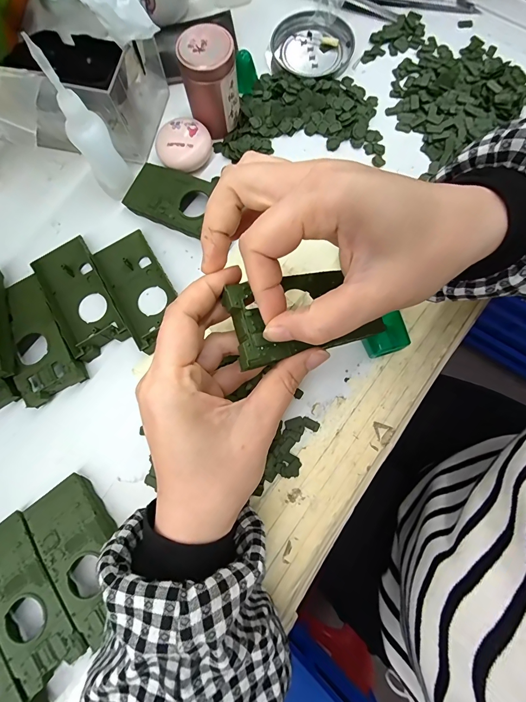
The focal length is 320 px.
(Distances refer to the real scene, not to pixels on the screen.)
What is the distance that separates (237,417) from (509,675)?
0.172 m

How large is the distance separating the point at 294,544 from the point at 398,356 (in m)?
0.163

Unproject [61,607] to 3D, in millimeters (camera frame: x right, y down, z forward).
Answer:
(-136, 172, 218)

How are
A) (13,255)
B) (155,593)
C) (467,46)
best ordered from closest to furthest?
(155,593), (13,255), (467,46)

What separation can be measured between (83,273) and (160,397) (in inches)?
7.68

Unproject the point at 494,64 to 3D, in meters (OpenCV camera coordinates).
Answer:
(0.219, -0.271, 0.308)

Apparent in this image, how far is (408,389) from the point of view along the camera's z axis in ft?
0.836

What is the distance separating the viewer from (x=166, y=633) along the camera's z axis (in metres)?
0.136

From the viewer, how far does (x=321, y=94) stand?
30.1cm

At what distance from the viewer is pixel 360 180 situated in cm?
13.0

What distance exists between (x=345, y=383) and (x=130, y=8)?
302 millimetres

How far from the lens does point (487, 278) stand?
6.98 inches

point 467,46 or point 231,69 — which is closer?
point 231,69

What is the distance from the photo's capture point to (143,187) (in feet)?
0.936

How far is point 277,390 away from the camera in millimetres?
171

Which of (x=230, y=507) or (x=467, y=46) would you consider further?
(x=467, y=46)

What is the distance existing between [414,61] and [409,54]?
1.0 centimetres

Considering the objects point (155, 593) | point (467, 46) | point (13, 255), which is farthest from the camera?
point (467, 46)

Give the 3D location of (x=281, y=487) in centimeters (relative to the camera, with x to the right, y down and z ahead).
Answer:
(1.4, 10.3, 24.5)

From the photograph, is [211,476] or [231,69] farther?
[231,69]

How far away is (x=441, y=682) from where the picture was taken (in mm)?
175

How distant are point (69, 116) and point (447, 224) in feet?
0.866

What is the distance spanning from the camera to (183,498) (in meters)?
0.154
